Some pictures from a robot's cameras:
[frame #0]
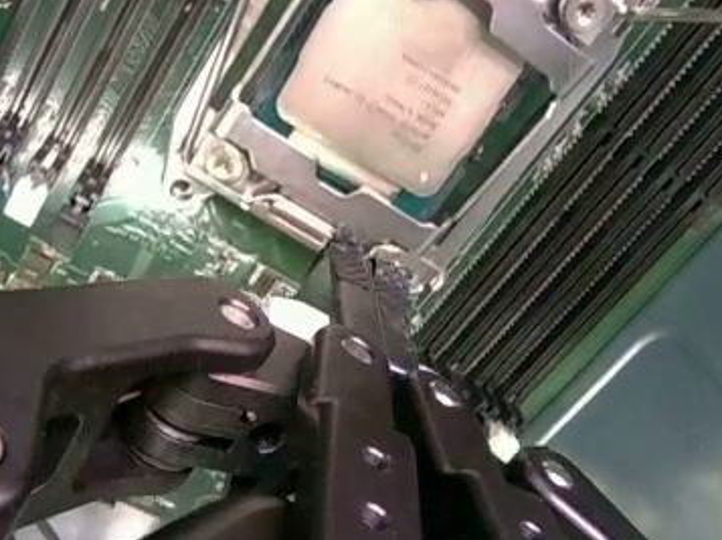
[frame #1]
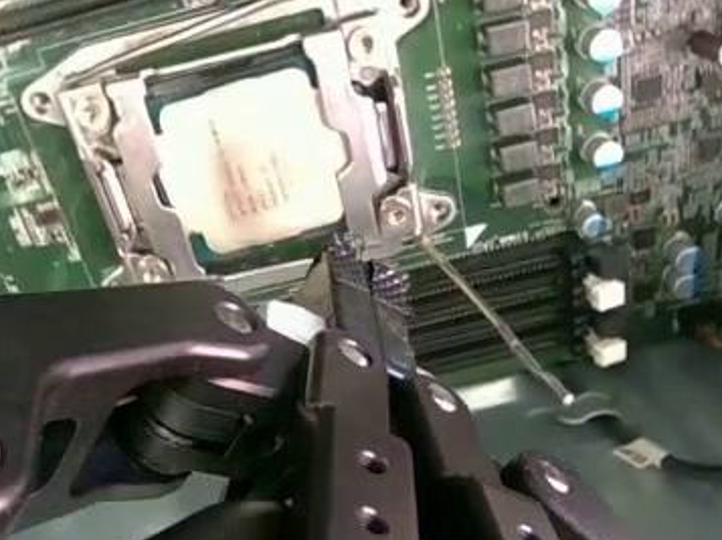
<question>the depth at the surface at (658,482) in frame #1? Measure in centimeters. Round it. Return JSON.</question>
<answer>{"answer_cm": 22}</answer>
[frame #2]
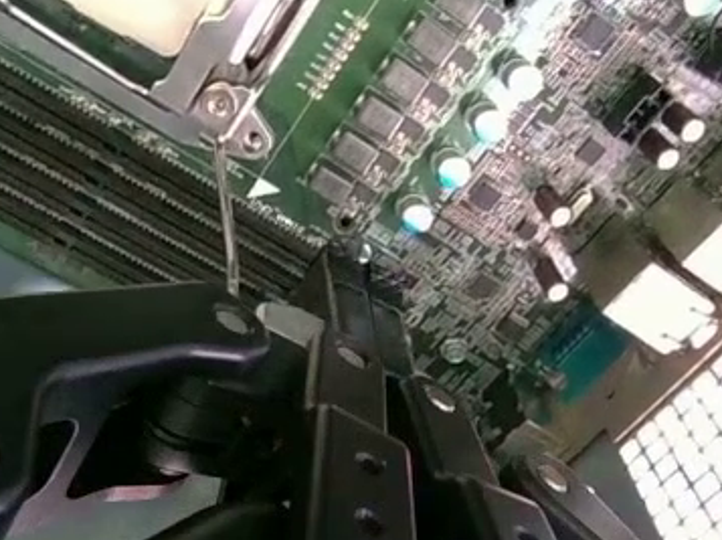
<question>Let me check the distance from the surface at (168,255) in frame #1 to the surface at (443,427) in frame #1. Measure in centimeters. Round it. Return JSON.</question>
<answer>{"answer_cm": 12}</answer>
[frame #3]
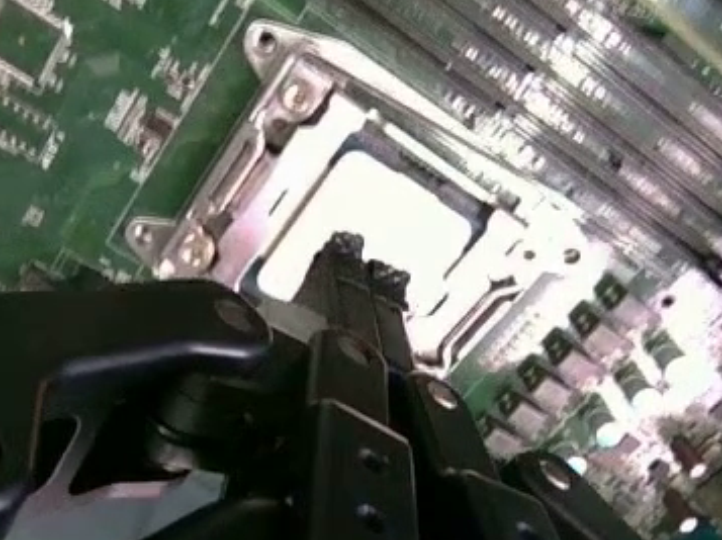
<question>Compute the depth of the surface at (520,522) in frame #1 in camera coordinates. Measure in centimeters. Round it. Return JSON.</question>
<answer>{"answer_cm": 9}</answer>
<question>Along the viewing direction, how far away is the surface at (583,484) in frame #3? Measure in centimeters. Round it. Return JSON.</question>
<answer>{"answer_cm": 12}</answer>
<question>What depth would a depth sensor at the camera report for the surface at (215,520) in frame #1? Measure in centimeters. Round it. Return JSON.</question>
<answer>{"answer_cm": 8}</answer>
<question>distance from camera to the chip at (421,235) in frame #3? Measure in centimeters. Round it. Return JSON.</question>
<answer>{"answer_cm": 20}</answer>
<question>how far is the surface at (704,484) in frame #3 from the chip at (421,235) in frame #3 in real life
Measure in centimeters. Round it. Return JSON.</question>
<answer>{"answer_cm": 13}</answer>
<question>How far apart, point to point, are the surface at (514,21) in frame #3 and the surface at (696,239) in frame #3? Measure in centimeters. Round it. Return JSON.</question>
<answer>{"answer_cm": 7}</answer>
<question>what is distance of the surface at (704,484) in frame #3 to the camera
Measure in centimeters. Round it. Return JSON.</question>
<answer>{"answer_cm": 25}</answer>
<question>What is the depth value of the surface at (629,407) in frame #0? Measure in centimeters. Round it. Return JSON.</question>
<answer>{"answer_cm": 21}</answer>
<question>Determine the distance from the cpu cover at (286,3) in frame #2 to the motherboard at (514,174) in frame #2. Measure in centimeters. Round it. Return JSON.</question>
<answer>{"answer_cm": 7}</answer>
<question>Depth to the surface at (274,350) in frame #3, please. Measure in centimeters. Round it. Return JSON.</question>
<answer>{"answer_cm": 12}</answer>
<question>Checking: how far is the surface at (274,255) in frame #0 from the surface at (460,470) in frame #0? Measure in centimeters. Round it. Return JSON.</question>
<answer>{"answer_cm": 11}</answer>
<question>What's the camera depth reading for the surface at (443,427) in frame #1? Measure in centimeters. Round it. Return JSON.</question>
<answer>{"answer_cm": 12}</answer>
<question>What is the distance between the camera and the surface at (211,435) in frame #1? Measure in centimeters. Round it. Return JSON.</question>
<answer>{"answer_cm": 11}</answer>
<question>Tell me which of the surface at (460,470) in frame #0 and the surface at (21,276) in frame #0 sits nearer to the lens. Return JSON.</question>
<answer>{"answer": "surface at (460,470) in frame #0"}</answer>
